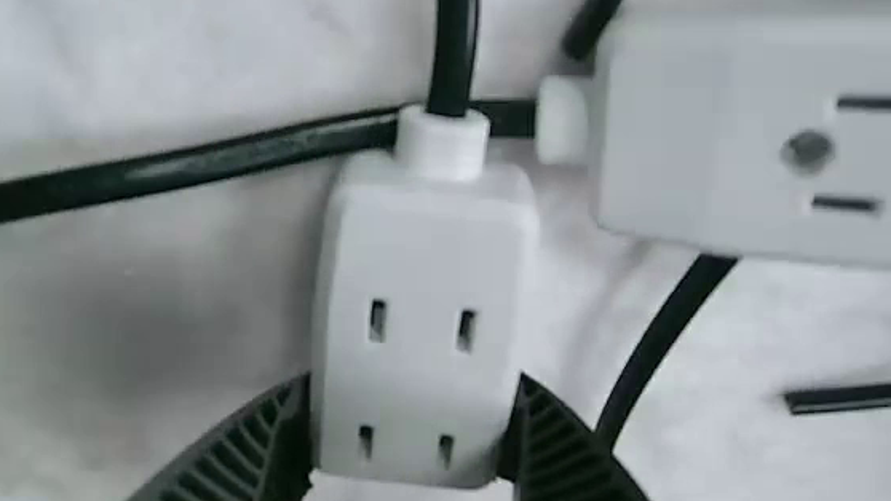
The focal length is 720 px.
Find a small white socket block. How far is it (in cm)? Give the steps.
Pixel: (420, 305)
Endpoints: (313, 305), (516, 331)
Size in pixels = √((516 − 313)² + (331 − 305)²) = 205 px
Real size ≈ 3.1 cm
Depth = focal length × real size ÷ size in pixels = 720 × 3.1 ÷ 205 = 10.9 cm
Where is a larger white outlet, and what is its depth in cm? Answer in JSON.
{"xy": [748, 141], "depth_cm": 9.0}
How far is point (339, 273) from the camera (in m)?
0.10
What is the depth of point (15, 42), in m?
0.10
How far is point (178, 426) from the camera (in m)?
0.14
